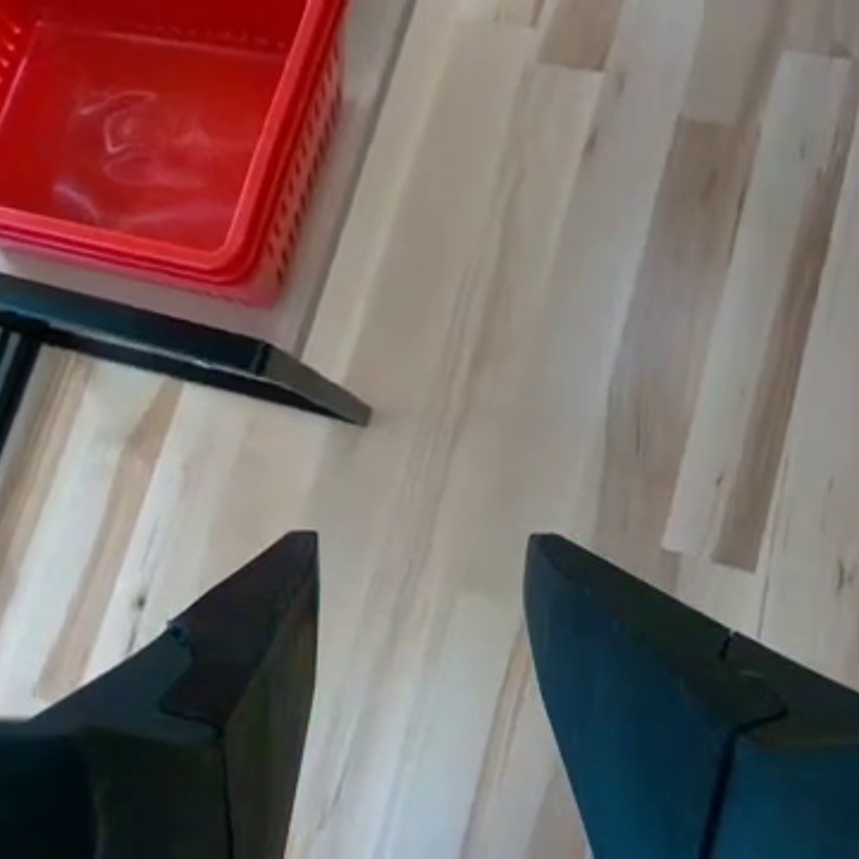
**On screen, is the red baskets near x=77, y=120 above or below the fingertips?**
above

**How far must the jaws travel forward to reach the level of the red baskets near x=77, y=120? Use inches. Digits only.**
9.0

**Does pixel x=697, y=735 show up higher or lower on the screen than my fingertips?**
lower

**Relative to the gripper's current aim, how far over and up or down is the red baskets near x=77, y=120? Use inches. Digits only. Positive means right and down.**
-4.9, -2.7

